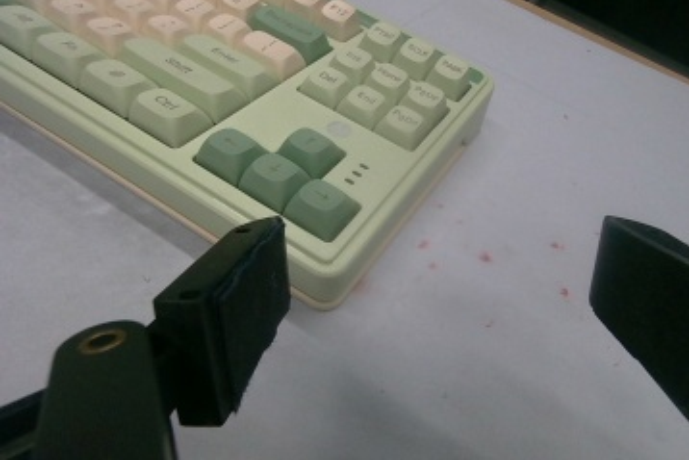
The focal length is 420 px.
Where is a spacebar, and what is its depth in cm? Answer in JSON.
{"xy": [178, 74], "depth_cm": 15.7}
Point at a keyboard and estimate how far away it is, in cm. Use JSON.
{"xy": [262, 108], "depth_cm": 16.7}
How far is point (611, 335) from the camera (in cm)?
17.1
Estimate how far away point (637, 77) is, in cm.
36.6
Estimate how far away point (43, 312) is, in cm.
12.0
